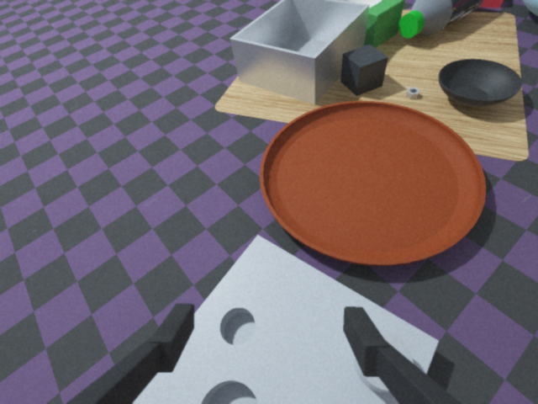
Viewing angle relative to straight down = 37 degrees
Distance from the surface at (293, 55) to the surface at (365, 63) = 8.4 centimeters
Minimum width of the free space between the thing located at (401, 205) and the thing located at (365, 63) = 3.2 centimeters
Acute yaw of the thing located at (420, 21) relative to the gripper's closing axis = 37 degrees
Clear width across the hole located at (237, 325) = 2.5 centimeters
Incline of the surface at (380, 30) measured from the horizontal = 90 degrees
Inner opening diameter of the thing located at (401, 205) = 19.4 centimeters
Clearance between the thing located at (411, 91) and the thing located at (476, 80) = 2.0 centimeters
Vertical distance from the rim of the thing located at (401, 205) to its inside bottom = 1.2 centimeters
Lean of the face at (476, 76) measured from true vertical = 52 degrees
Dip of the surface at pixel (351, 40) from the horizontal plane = 90 degrees
